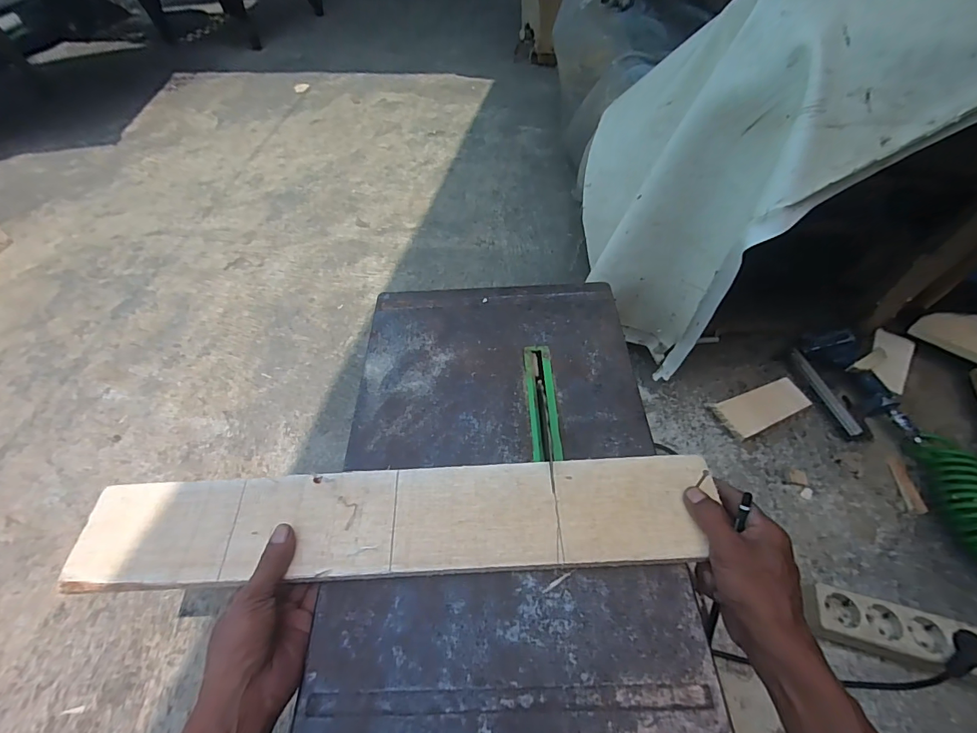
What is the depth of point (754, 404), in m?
0.73
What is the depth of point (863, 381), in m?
0.72
